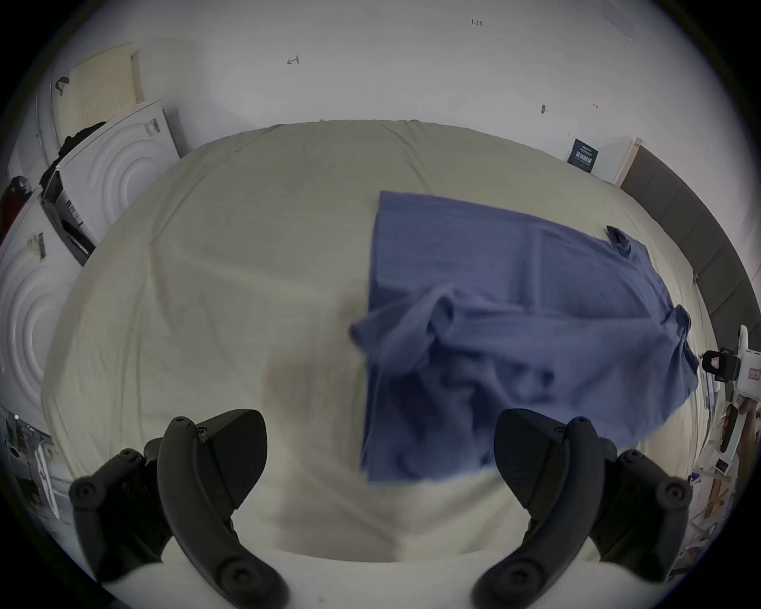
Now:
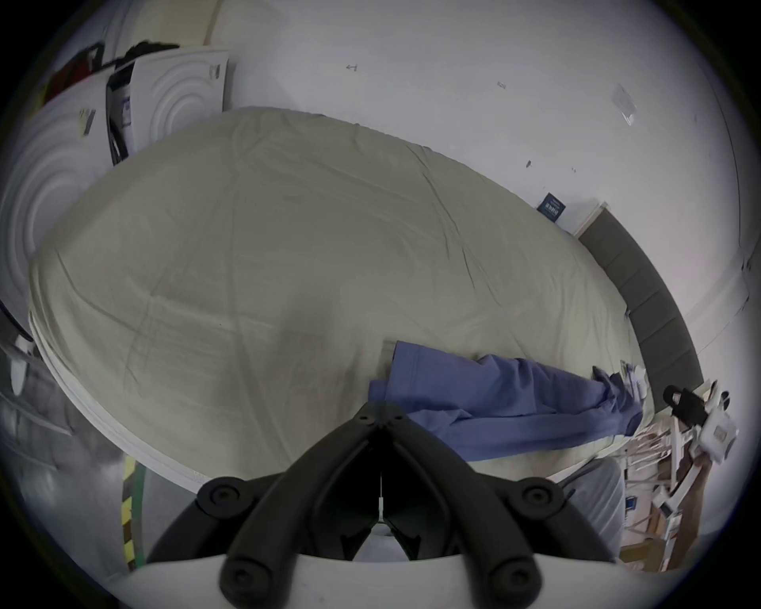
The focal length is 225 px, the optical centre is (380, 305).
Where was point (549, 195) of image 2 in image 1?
[577, 142]
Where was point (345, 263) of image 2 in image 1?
hidden
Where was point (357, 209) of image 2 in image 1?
[274, 293]
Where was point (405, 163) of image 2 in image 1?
[379, 152]
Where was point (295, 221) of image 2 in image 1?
[187, 358]
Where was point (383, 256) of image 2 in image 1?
[314, 409]
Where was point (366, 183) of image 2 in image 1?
[301, 221]
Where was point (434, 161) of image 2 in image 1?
[425, 136]
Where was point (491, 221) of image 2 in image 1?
[528, 210]
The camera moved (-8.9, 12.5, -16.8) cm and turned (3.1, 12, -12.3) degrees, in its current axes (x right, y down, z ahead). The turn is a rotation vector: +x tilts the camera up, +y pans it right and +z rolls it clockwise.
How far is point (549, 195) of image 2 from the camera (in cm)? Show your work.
Match in image 1: (577, 142)
Lens distortion: too large to triangulate
Depth: about 97.5 cm
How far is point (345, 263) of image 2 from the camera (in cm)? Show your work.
Match in image 1: hidden, so can't triangulate
Depth: about 26.0 cm
